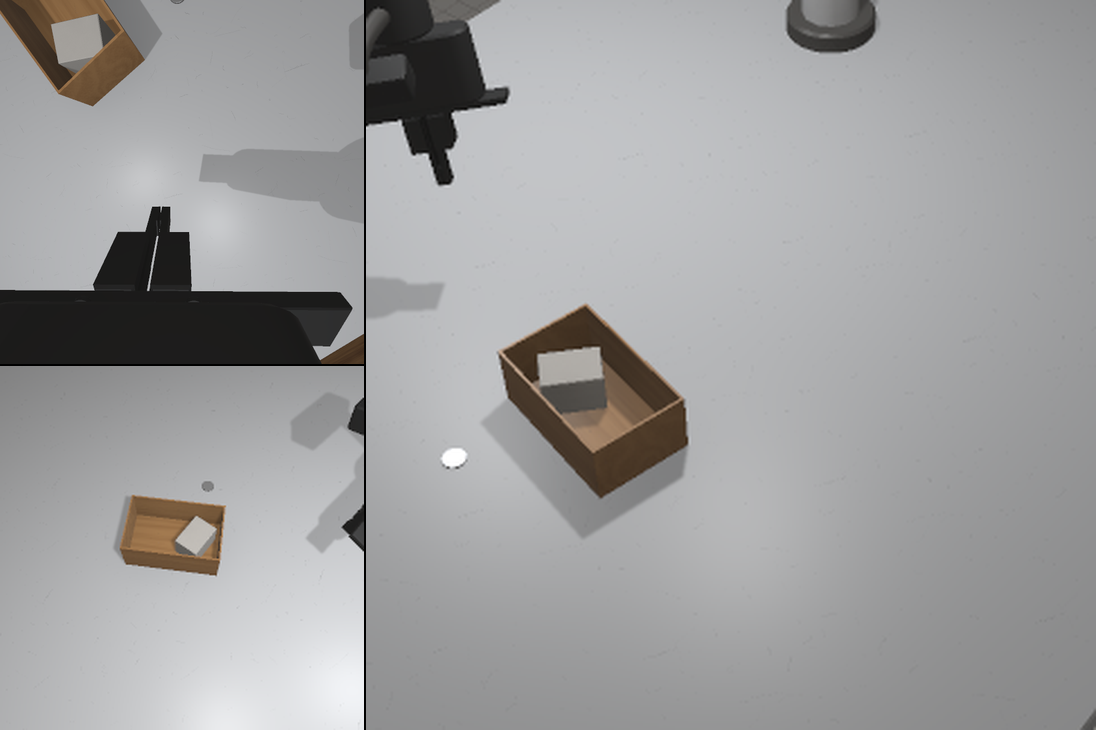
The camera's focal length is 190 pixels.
Camera-to-block at (x=80, y=40) range (mm)? Leave out the unit.
Answer: 177
Determine whether the spot at pixel (x=347, y=363) or the spot at pixel (x=269, y=193) is closer to the camera.
Answer: spot at pixel (x=269, y=193)
Depth of the bin at (x=42, y=49) from the viewer (mm)? Leave out the unit.
Answer: 194
